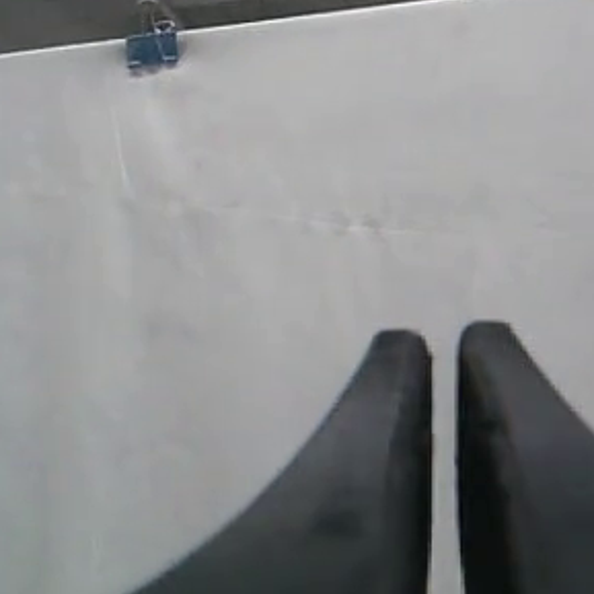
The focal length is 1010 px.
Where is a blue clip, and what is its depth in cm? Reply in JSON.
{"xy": [155, 48], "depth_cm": 93.8}
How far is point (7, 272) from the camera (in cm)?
93.9
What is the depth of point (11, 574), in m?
0.835
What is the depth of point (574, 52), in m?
0.913
